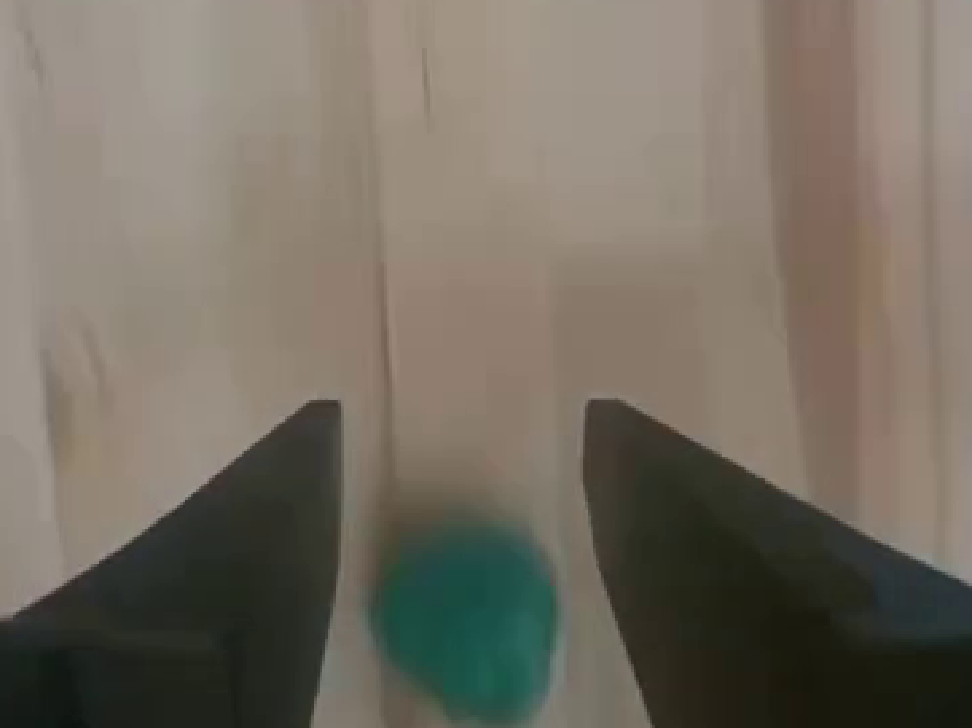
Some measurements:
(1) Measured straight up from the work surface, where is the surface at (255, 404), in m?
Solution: It's 0.000 metres up.
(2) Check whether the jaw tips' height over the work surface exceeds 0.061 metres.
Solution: yep
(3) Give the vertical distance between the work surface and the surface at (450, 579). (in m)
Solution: It's 0.038 metres up.
